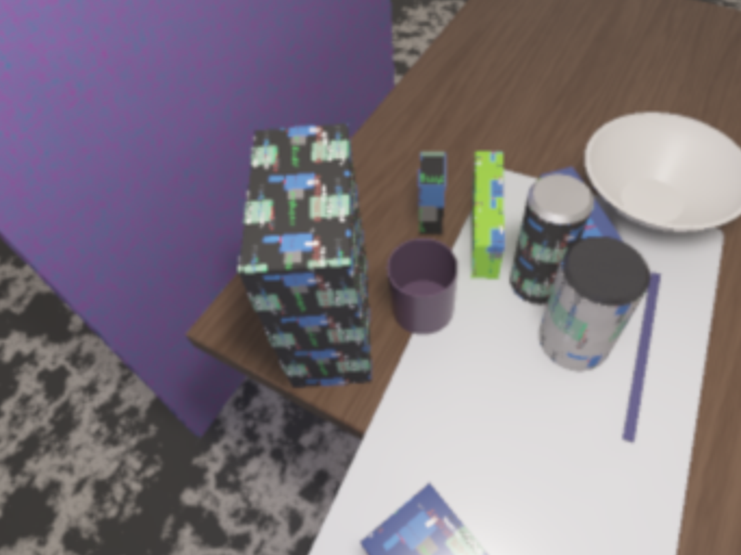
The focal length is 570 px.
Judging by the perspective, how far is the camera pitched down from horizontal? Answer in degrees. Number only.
56
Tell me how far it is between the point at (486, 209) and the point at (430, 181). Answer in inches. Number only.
2.4
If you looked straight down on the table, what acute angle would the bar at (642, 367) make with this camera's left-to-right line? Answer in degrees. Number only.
67
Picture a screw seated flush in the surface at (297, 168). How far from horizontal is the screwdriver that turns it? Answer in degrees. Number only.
90
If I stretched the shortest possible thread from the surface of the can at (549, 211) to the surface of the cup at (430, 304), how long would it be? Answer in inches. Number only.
2.3
